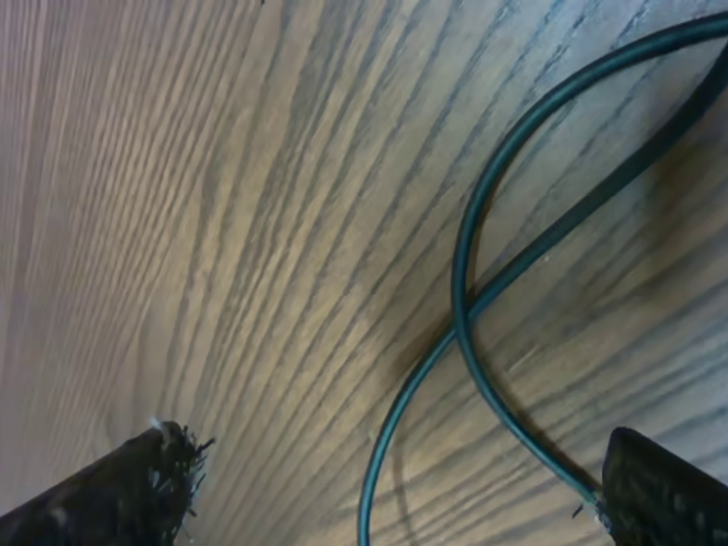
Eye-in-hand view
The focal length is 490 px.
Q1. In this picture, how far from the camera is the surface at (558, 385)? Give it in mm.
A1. 131 millimetres

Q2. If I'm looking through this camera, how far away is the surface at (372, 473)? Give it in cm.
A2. 17.9 centimetres

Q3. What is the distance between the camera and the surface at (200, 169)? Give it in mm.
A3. 181 millimetres

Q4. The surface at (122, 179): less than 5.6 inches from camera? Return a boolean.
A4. false

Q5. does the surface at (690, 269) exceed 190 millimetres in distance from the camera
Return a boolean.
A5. false

